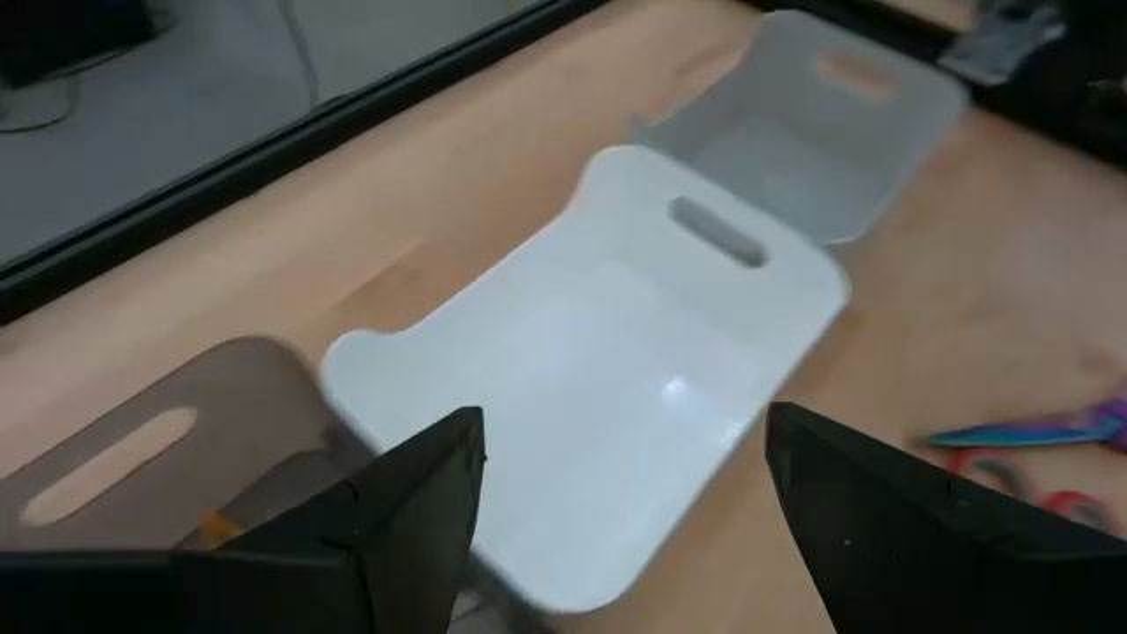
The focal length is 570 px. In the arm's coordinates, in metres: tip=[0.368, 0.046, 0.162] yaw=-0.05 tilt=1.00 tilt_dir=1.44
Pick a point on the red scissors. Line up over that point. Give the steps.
Red scissors: at (1075, 504)
Going straight down, the gripper lands at: (545, 601)
Gap right in the image: about 0.258 m
Gap up in the image: about 0.046 m
Image right, in the arm's axes = (cos(yaw), sin(yaw)) = (cos(-0.05), sin(-0.05)) = (0.999, -0.050)
Image up, in the arm's axes = (-sin(yaw), cos(yaw)) = (0.050, 0.999)
Move = gap right * image right + gap up * image up = 0.258 * (0.999, -0.050) + 0.046 * (0.050, 0.999) = (0.260, 0.033) m
Target = tip + move = (0.368, 0.046) + (0.260, 0.033) = (0.628, 0.079) m
Length of the move = sqrt(0.260^2 + 0.033^2) = 0.262 m
Lined up before the move (within 0.02 m)? 0.262 >= 0.02, so no
